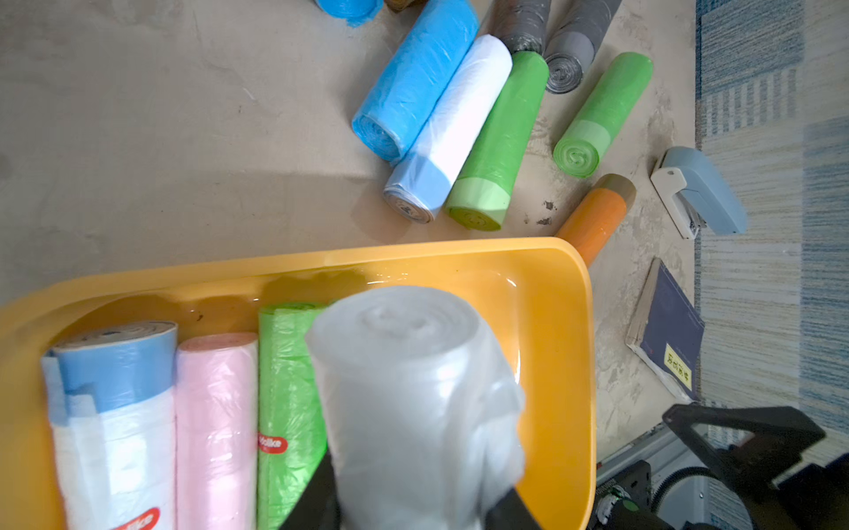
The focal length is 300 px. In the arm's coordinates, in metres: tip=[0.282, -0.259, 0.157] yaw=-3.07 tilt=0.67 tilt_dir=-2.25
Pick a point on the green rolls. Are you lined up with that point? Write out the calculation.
Green rolls: pixel (284, 414)
Going straight down, the gripper lands at: (320, 330)
Offset right in the image ≈ -0.029 m
Offset up in the image ≈ -0.034 m
Image right, in the arm's axes = (cos(yaw), sin(yaw)) = (cos(-3.07), sin(-3.07)) = (-0.997, -0.072)
Image up, in the arm's axes = (-sin(yaw), cos(yaw)) = (0.072, -0.997)
Move = offset right · image right + offset up · image up = -0.029 · (-0.997, -0.072) + (-0.034) · (0.072, -0.997) = (0.026, 0.036) m
Target = tip + move = (0.282, -0.259) + (0.026, 0.036) = (0.308, -0.223) m
Distance to move = √(0.026² + 0.036²) = 0.044 m
Lined up (within 0.02 m)? 0.044 ≥ 0.02, so no
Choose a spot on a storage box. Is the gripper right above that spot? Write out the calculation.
Storage box: pixel (564, 321)
Going straight down, the gripper lands at: (320, 330)
Offset right in the image ≈ 0.204 m
Offset up in the image ≈ -0.005 m, ignoring height (the point only appears above the landing spot because of the viewpoint)
Image right, in the arm's axes = (cos(yaw), sin(yaw)) = (cos(-3.07), sin(-3.07)) = (-0.997, -0.072)
Image up, in the arm's axes = (-sin(yaw), cos(yaw)) = (0.072, -0.997)
Move = offset right · image right + offset up · image up = 0.204 · (-0.997, -0.072) + (-0.005) · (0.072, -0.997) = (-0.204, -0.010) m
Target = tip + move = (0.282, -0.259) + (-0.204, -0.010) = (0.078, -0.269) m
Distance to move = √((-0.204)² + (-0.010)²) = 0.204 m
Lined up (within 0.02 m)? 0.204 ≥ 0.02, so no
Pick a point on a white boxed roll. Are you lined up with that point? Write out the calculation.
White boxed roll: pixel (116, 436)
Going straight down, the gripper lands at: (320, 330)
Offset right in the image ≈ -0.099 m
Offset up in the image ≈ -0.025 m
Image right, in the arm's axes = (cos(yaw), sin(yaw)) = (cos(-3.07), sin(-3.07)) = (-0.997, -0.072)
Image up, in the arm's axes = (-sin(yaw), cos(yaw)) = (0.072, -0.997)
Move = offset right · image right + offset up · image up = -0.099 · (-0.997, -0.072) + (-0.025) · (0.072, -0.997) = (0.097, 0.032) m
Target = tip + move = (0.282, -0.259) + (0.097, 0.032) = (0.379, -0.227) m
Distance to move = √(0.097² + 0.032²) = 0.102 m
Lined up (within 0.02 m)? 0.102 ≥ 0.02, so no
